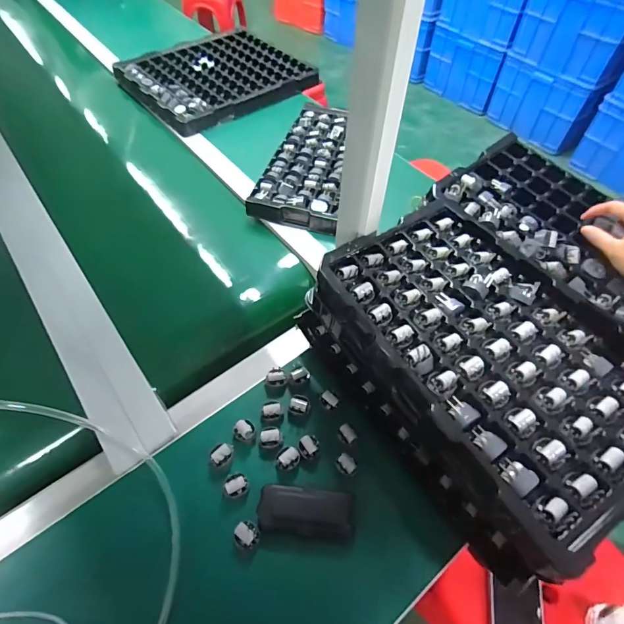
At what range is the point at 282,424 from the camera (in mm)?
497

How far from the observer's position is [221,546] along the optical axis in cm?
42.2

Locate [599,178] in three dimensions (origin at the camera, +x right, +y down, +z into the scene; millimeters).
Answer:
(1437, -667, 1964)

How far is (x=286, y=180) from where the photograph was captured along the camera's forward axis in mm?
742

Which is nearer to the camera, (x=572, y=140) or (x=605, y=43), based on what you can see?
(x=605, y=43)

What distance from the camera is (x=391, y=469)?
44.8 centimetres

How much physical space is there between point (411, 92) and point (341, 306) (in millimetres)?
2337

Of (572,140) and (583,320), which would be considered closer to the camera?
(583,320)

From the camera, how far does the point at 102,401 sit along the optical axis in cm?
50.9

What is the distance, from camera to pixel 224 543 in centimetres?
42.3

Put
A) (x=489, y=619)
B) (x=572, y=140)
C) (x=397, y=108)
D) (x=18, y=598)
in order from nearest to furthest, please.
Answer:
(x=397, y=108), (x=18, y=598), (x=489, y=619), (x=572, y=140)

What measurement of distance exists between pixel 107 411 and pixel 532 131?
2494mm

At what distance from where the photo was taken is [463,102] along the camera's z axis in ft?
7.778

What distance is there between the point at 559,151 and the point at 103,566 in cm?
257.2

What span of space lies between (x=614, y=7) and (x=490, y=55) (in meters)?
0.571

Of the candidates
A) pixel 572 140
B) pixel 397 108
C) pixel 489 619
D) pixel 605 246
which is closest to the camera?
pixel 397 108

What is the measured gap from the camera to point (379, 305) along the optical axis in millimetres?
427

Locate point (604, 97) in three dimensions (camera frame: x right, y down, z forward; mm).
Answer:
(1397, -1023, 1874)

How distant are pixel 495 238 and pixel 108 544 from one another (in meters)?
0.583

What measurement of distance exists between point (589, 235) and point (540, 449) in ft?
0.994

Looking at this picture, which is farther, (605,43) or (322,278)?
(605,43)

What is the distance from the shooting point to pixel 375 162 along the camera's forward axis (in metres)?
0.407

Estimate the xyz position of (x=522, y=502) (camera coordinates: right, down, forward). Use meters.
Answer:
(0.173, 0.157, 0.323)
